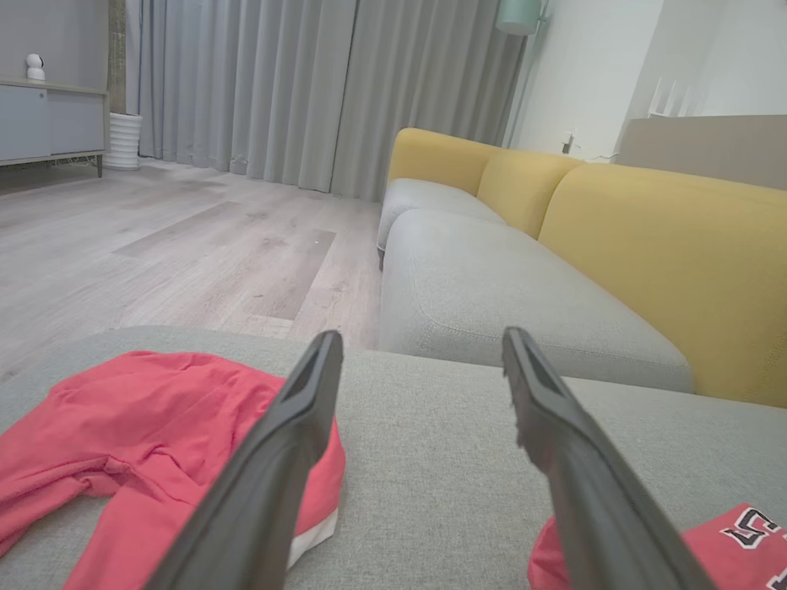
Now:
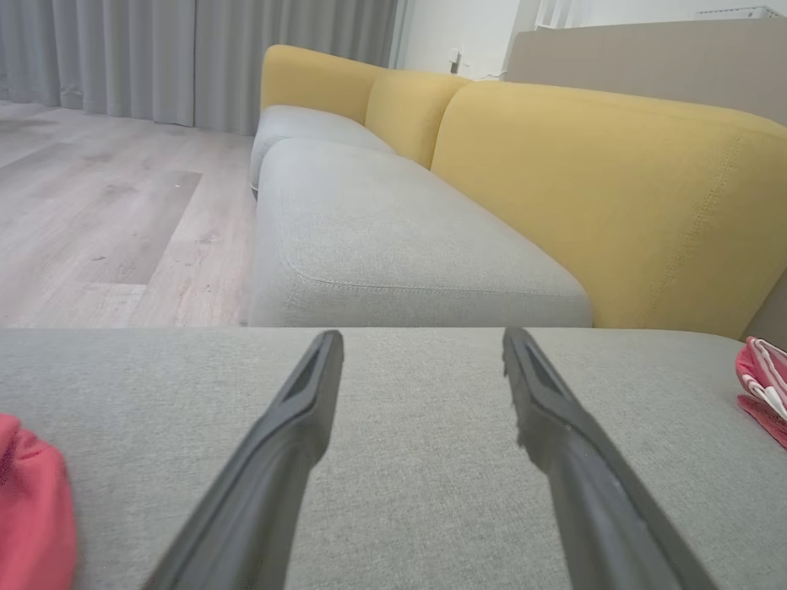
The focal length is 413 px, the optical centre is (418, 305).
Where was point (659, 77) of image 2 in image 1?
[774, 165]
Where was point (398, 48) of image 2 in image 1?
[512, 129]
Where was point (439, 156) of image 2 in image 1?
[547, 229]
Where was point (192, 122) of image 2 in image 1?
[328, 189]
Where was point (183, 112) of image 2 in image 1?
[322, 181]
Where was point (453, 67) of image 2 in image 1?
[565, 147]
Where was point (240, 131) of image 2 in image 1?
[367, 198]
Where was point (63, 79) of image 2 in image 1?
[235, 151]
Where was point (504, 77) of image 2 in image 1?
[615, 159]
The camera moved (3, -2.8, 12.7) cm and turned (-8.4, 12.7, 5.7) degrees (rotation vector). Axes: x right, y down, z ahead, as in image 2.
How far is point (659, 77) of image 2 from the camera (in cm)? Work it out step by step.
In image 1: (774, 165)
Lens distortion: too large to triangulate
Depth by eye ≈ 103.9 cm
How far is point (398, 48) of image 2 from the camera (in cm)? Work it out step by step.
In image 1: (512, 129)
Lens distortion: small
Corrected for the turn = (512, 129) rotated by (8.4, -12.7, -5.7) degrees = (401, 52)
Disparity in y = 52 − 48 = 4 px, too small to triangulate
Depth by eye ≈ 313.2 cm
